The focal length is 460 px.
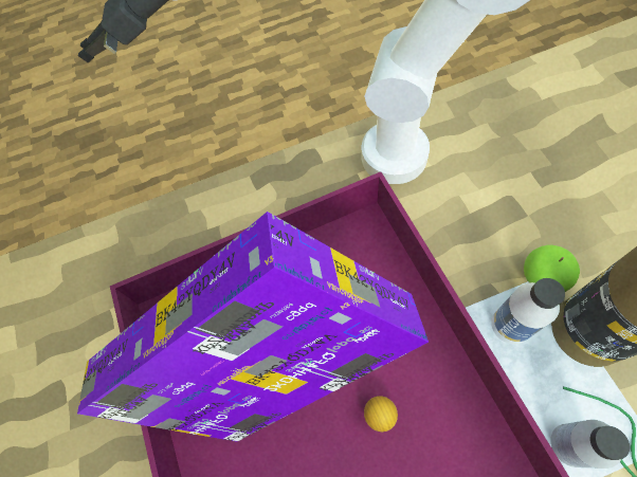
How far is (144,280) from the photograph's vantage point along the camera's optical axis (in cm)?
62.2

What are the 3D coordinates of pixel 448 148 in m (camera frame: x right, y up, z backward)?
(0.206, 0.144, -0.747)

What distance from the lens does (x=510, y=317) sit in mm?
555

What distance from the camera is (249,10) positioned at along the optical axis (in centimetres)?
182.5

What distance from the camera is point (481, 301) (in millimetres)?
640

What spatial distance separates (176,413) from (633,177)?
0.702m

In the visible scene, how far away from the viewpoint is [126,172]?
5.028 ft

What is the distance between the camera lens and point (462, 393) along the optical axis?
1.939 feet

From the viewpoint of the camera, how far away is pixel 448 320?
626 mm

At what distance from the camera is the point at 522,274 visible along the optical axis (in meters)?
0.652

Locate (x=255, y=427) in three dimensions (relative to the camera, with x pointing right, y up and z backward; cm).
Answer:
(-7.4, -22.0, -54.7)

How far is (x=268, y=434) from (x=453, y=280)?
0.318 metres

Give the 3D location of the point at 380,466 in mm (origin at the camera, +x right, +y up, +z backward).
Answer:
(72, -269, -564)

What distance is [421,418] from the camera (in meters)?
0.583
